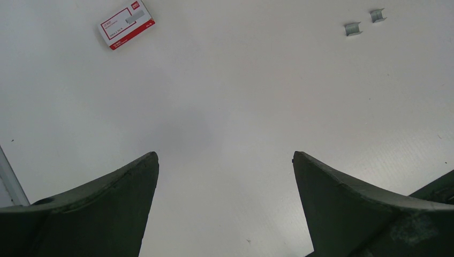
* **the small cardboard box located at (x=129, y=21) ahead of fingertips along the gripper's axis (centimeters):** 22.1
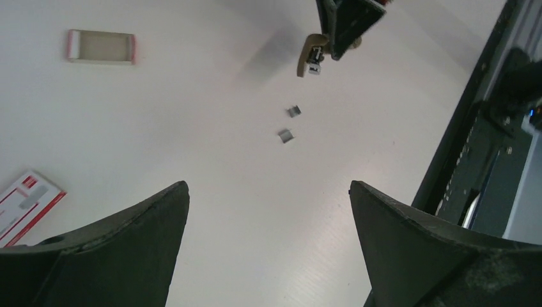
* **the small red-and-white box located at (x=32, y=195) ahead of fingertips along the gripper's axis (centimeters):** 6.0
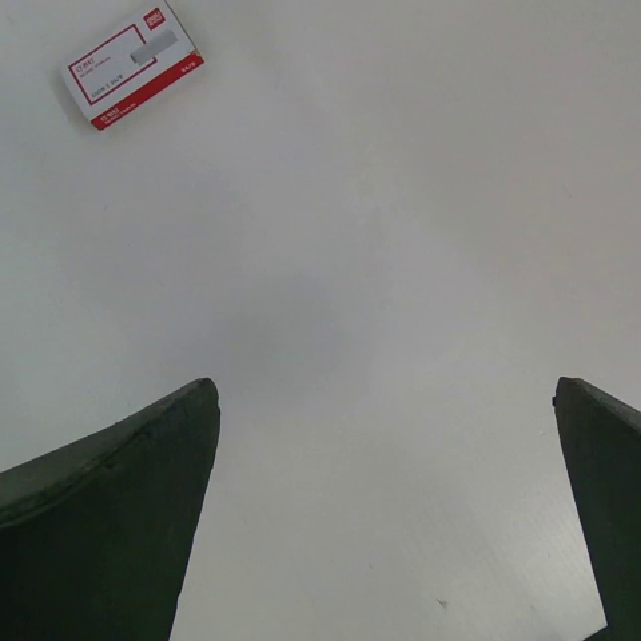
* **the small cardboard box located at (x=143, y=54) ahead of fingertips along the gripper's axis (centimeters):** 22.0
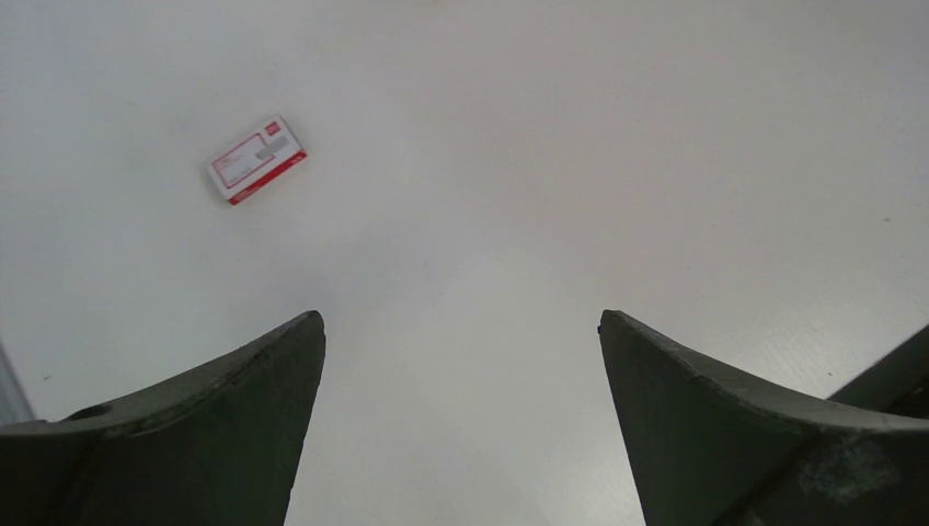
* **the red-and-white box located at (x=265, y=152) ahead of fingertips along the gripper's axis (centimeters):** 20.9
